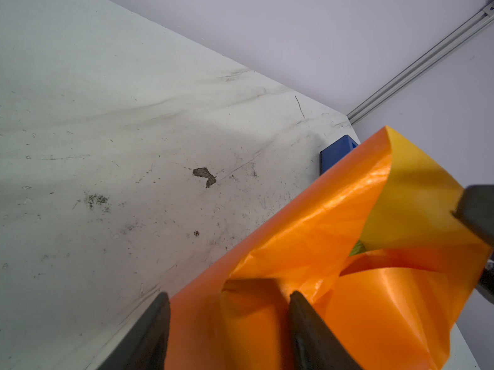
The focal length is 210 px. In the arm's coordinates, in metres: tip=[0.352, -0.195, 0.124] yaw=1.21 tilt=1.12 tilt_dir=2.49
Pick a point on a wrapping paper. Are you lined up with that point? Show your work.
Wrapping paper: pixel (387, 296)
Going straight down, the gripper lands at: (230, 305)
Error right in the image ≈ 0.086 m
Error up in the image ≈ 0.006 m
Image right, in the arm's axes = (cos(yaw), sin(yaw)) = (cos(1.21), sin(1.21)) = (0.353, 0.936)
Image up, in the arm's axes = (-sin(yaw), cos(yaw)) = (-0.936, 0.353)
Move = error right · image right + error up · image up = 0.086 · (0.353, 0.936) + 0.006 · (-0.936, 0.353) = (0.025, 0.083) m
Goal = tip + move = (0.352, -0.195) + (0.025, 0.083) = (0.377, -0.112) m
Distance to move = √(0.025² + 0.083²) = 0.087 m
Lined up (within 0.02 m)? 0.087 ≥ 0.02, so no
